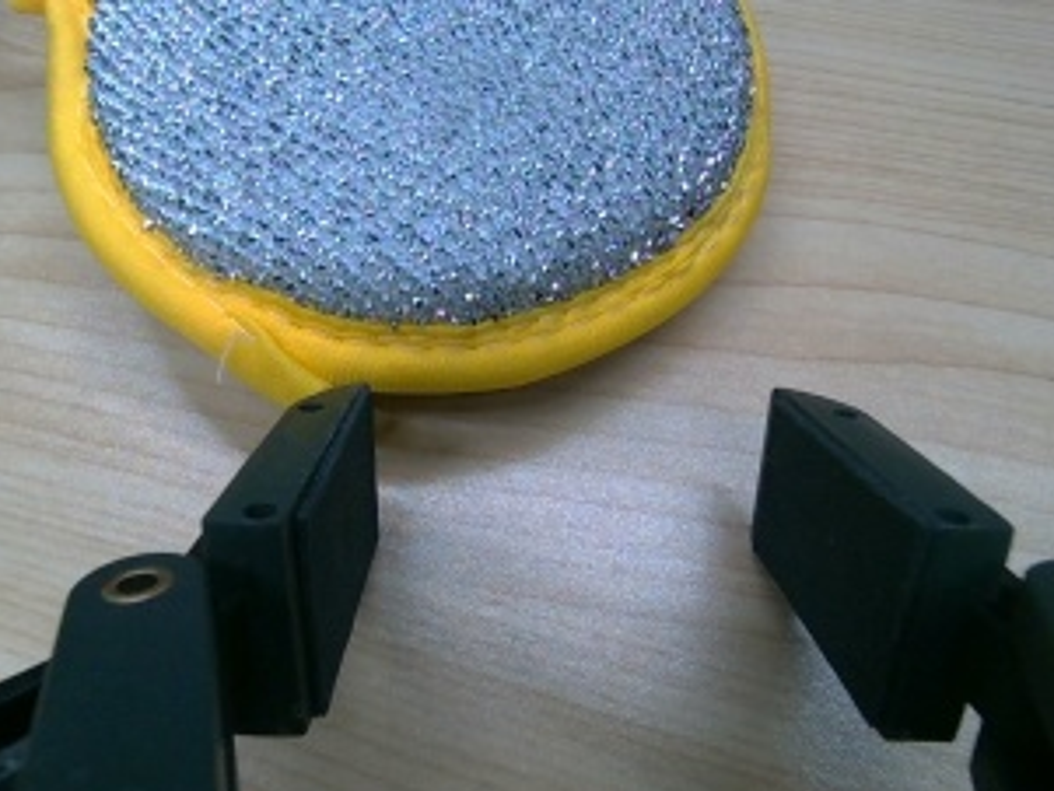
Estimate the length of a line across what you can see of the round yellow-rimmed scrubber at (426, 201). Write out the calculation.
Real size ≈ 10.6 cm
Edges: (68, 201), (758, 201)
Size in pixels = 758 - 68 = 690 px
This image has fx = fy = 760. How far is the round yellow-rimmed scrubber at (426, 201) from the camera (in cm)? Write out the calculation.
Distance = focal length * real size / size in pixels = 760 * 10.6 / 690 = 11.7 cm
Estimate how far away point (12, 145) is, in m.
0.15
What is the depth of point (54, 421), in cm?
11.8
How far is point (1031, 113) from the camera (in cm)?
15.5
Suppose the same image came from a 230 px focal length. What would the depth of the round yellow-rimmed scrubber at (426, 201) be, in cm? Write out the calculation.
Distance = focal length * real size / size in pixels = 230 * 10.6 / 690 = 3.5 cm
